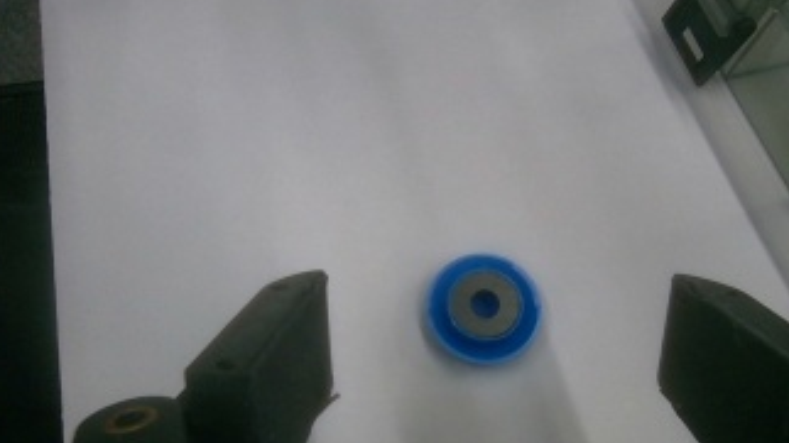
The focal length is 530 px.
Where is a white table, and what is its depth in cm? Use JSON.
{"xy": [297, 123], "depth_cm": 15.9}
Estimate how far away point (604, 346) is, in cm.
14.1
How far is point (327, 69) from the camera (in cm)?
16.7
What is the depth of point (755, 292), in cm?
14.9
